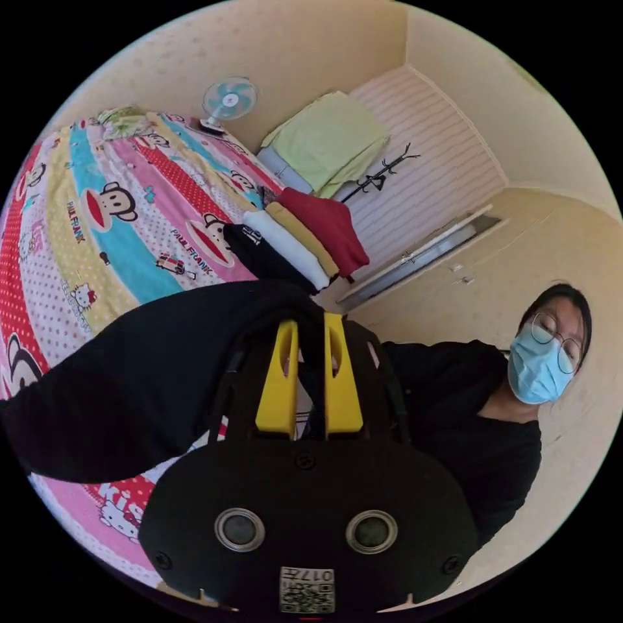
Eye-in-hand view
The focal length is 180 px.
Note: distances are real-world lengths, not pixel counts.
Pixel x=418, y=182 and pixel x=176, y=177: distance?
242.8 centimetres
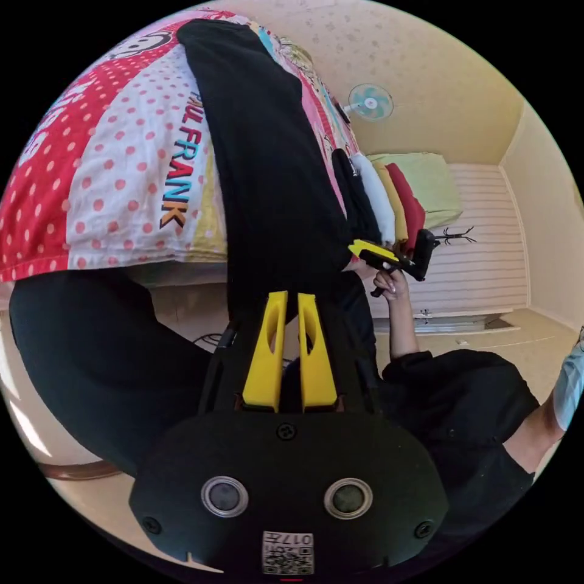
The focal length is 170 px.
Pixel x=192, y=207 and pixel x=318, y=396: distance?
17.8 centimetres
